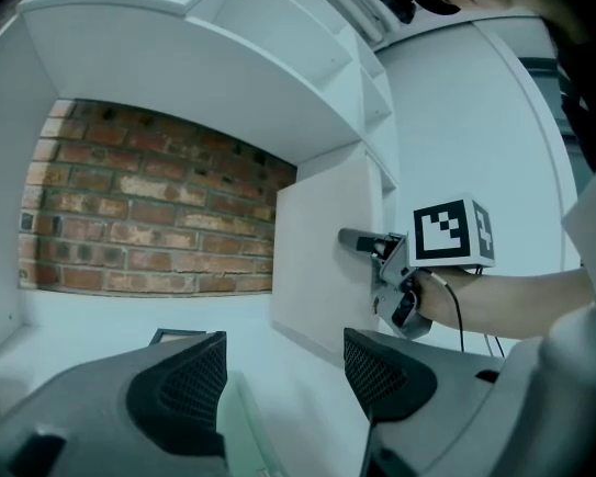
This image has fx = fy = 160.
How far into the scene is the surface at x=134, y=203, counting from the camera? 286 millimeters.
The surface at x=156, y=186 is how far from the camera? 319 millimeters.
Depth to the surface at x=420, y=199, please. 520 millimeters.
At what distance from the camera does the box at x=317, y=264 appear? 307 millimeters.
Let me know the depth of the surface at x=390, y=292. 187 millimeters.
